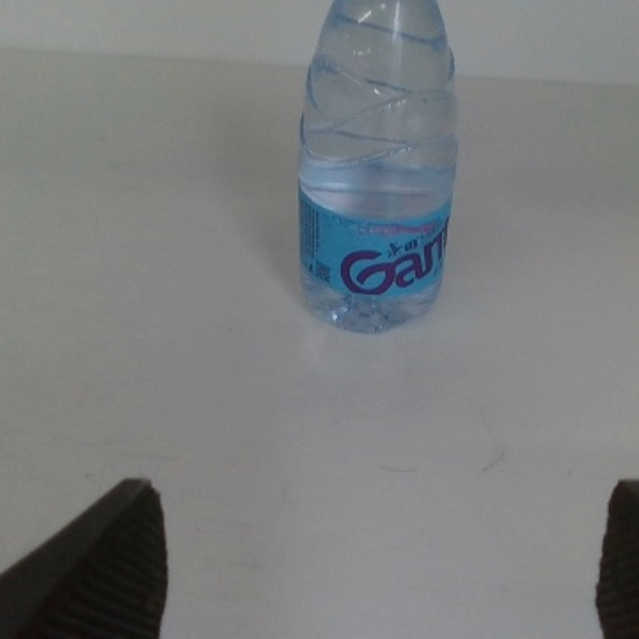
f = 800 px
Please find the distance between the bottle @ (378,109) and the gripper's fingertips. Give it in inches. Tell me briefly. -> Close to 8.2 in.
